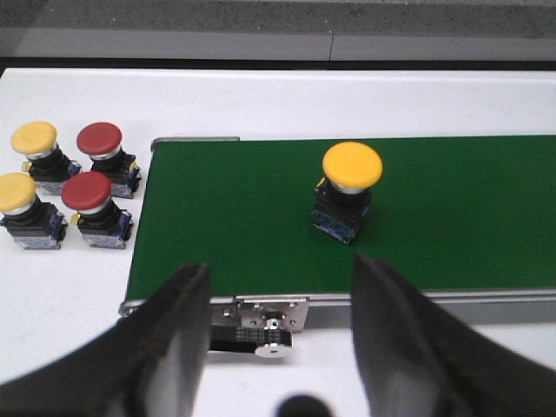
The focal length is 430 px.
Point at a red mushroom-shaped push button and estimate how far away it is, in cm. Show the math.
Pixel: (85, 193)
Endpoints: (62, 191), (109, 191)
Apparent size = 109 - 62 = 47 px
Actual size: about 3.6 cm
Depth = focal length * actual size / apparent size = 430 * 3.6 / 47 = 32.9 cm
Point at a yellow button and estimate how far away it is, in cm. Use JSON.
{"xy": [36, 136], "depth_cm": 37.6}
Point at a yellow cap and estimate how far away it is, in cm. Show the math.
Pixel: (352, 164)
Endpoints: (322, 165), (382, 165)
Apparent size = 382 - 322 = 60 px
Actual size: about 3.8 cm
Depth = focal length * actual size / apparent size = 430 * 3.8 / 60 = 27.2 cm
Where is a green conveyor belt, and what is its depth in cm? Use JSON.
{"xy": [462, 219], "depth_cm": 33.9}
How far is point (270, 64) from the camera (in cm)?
55.8
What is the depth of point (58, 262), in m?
0.387
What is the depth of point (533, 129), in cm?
49.6
